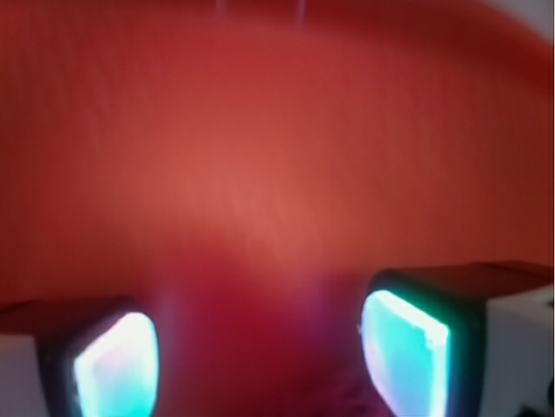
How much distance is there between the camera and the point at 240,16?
90 millimetres

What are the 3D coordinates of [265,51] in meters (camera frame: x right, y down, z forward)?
(0.001, -0.052, 0.091)

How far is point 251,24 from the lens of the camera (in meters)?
0.091

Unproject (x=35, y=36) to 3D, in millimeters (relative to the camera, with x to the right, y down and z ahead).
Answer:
(-68, -52, 76)

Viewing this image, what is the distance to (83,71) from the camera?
0.079 m

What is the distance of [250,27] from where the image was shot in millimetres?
91

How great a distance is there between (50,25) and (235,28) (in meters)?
0.056

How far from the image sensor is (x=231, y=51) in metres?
0.089

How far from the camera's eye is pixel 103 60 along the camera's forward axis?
81mm

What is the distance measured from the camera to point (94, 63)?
0.080 meters

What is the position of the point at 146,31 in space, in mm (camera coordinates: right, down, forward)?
(-36, -55, 83)

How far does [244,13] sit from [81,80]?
0.055 meters

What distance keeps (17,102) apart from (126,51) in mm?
34

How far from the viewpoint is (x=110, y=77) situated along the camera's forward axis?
0.081 m

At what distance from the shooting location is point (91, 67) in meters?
0.080

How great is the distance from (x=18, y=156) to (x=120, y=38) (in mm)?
45

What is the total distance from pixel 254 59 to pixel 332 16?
3.5cm
